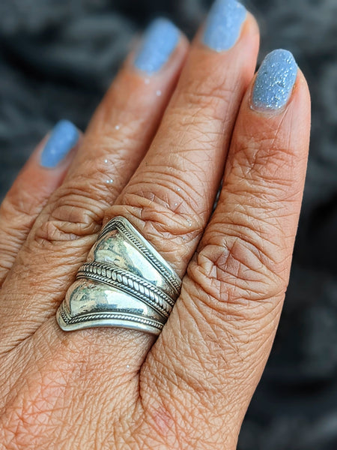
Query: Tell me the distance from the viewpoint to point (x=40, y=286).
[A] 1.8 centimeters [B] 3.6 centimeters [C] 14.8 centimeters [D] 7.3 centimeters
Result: [C]
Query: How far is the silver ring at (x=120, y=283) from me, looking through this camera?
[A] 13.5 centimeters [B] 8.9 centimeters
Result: [A]
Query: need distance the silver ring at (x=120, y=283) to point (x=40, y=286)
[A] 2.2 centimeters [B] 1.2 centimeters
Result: [A]
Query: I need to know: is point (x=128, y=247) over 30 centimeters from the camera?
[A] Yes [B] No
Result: [B]
